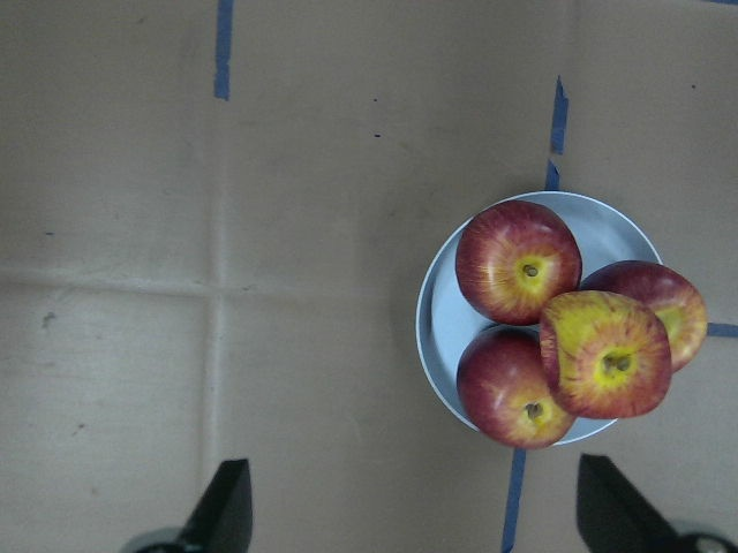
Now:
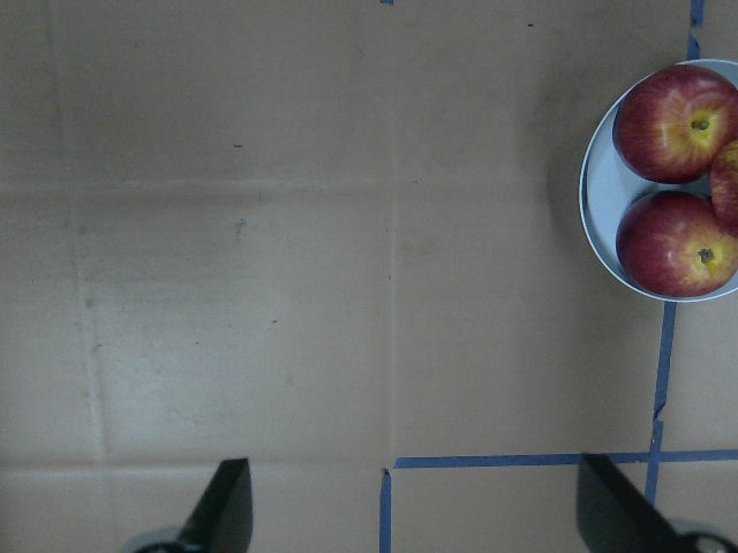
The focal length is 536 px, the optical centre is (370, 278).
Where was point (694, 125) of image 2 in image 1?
[524, 270]
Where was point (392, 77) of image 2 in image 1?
[225, 177]
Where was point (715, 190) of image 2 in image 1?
[543, 343]
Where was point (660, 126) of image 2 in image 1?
[485, 268]
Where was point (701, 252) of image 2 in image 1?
[528, 407]
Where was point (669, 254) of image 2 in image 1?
[494, 405]
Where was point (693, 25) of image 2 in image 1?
[553, 152]
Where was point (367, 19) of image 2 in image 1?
[200, 113]
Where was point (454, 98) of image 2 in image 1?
[292, 204]
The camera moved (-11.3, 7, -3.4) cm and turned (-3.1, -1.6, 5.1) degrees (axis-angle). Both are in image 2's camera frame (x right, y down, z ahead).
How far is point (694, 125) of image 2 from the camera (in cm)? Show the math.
In image 1: (524, 270)
Lens distortion: small
Without the rotation = (524, 270) rotated by (3.1, 1.6, -5.1) degrees = (538, 226)
Parallax in x = 538 - 694 = -156 px
Pixels from centre = 538 - 370 = 168 px
Depth = (focal length × move right - pixels from centre × move ahead) / parallax = (536 × (-11.3) - 168 × (-3.4)) / (-156) = (-6056.8 - (-571.2)) / (-156) = -5485.6 / (-156) = 35.2 cm
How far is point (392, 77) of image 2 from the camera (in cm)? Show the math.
In image 1: (225, 177)
Lens distortion: small
Without the rotation = (225, 177) rotated by (3.1, 1.6, -5.1) degrees = (230, 160)
Parallax in x = 230 - 392 = -162 px
Pixels from centre = 230 - 370 = -140 px
Depth = (focal length × move right - pixels from centre × move ahead) / parallax = (536 × (-11.3) - (-140) × (-3.4)) / (-162) = (-6056.8 - 476) / (-162) = -6532.8 / (-162) = 40.3 cm
